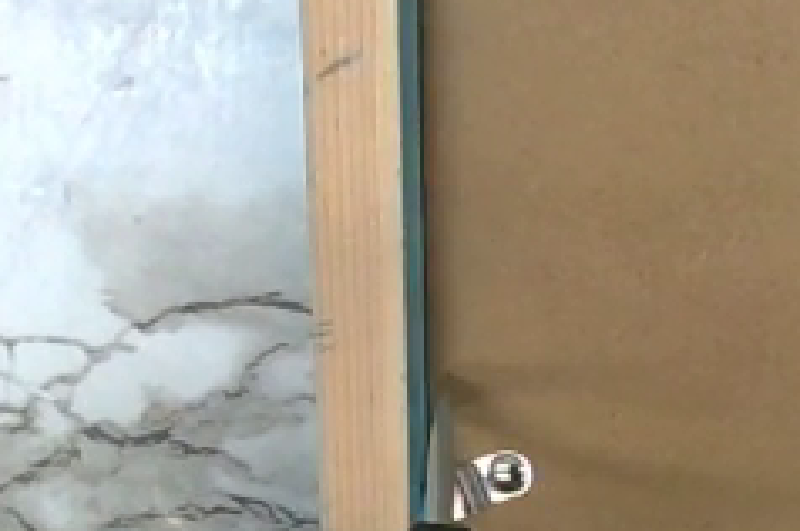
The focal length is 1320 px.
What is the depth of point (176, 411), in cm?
22.5
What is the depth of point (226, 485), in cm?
22.7
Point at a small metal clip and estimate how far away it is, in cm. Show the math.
Position in the image: (492, 475)
Endpoints: (450, 496), (529, 466)
Apparent size = √((529 − 450)² + (496 − 466)²) = 85 px
Real size ≈ 1.4 cm
Depth = focal length × real size ÷ apparent size = 1320 × 1.4 ÷ 85 = 21.7 cm
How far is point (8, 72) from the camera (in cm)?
21.4
